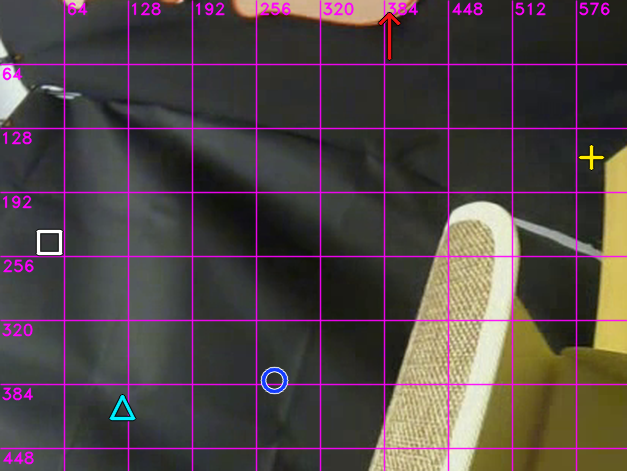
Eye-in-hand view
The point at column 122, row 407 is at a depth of 822 millimetres.
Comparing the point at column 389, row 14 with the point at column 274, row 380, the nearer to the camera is the point at column 389, row 14.
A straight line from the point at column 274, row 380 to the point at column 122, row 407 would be 295 millimetres long.
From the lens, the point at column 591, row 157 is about 819 millimetres away.
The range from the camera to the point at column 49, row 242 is 996 millimetres.
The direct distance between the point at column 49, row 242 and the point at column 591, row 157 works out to 1103 millimetres.
